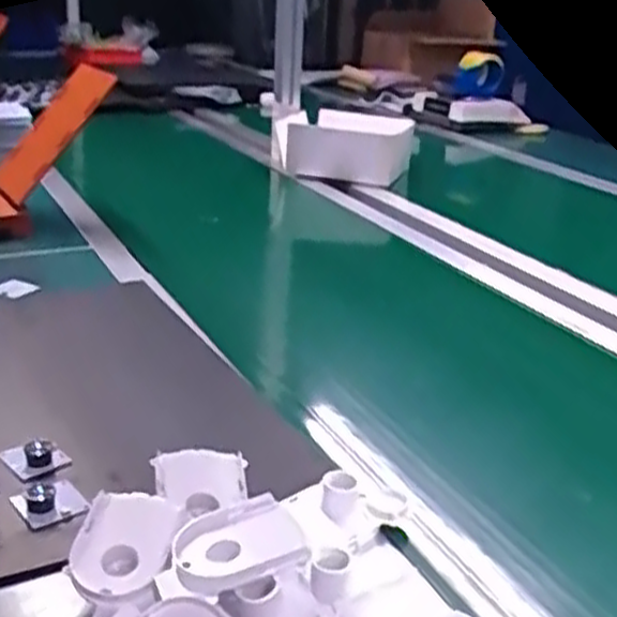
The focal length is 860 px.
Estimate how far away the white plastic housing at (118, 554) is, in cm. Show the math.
Edges: (143, 492), (99, 603)
True size ≈ 7.9 cm
Apparent size = √((143 − 99)² + (603 − 492)²) = 119 px
Depth = focal length × true size ÷ apparent size = 860 × 7.9 ÷ 119 = 57.1 cm
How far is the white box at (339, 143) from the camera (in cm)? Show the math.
Edges: (285, 136), (411, 153)
True size ≈ 22.8 cm
Apparent size = √((411 − 285)² + (153 − 136)²) = 127 px
Depth = focal length × true size ÷ apparent size = 860 × 22.8 ÷ 127 = 154.4 cm
